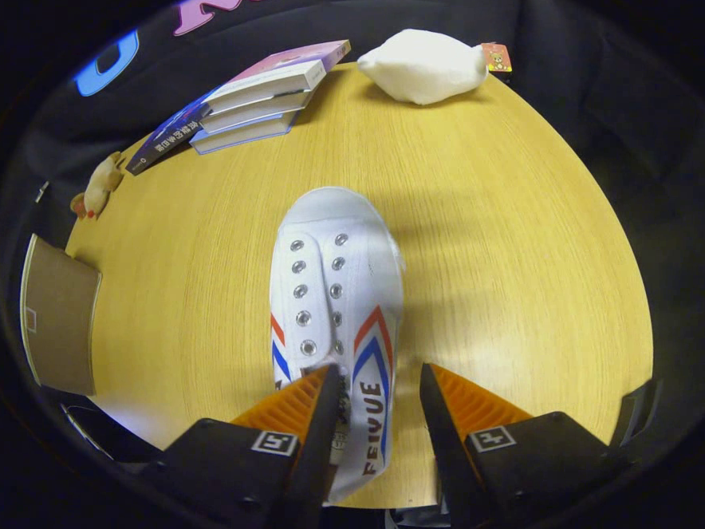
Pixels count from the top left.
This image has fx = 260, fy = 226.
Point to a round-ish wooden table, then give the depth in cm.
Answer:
(502, 272), 17.9 centimetres
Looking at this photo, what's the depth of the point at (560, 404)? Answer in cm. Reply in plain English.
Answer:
12.4 centimetres from the camera.
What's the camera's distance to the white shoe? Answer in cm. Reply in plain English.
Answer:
Somewhere near 15.9 centimetres.
